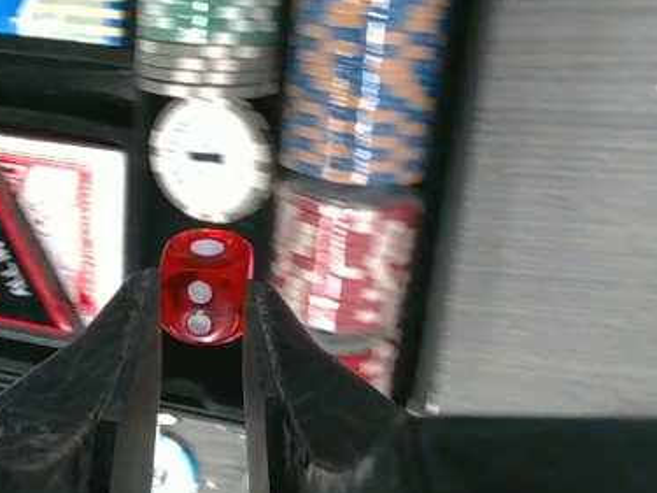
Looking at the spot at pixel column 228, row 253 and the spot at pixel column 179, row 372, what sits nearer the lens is the spot at pixel column 228, row 253.
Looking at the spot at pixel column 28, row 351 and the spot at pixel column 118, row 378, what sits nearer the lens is the spot at pixel column 118, row 378.
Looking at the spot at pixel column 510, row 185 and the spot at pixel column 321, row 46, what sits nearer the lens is the spot at pixel column 321, row 46.
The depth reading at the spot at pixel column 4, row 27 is 22 cm.
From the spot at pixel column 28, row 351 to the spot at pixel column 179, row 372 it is 5 cm.
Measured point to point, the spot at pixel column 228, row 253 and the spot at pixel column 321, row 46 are 8 cm apart.
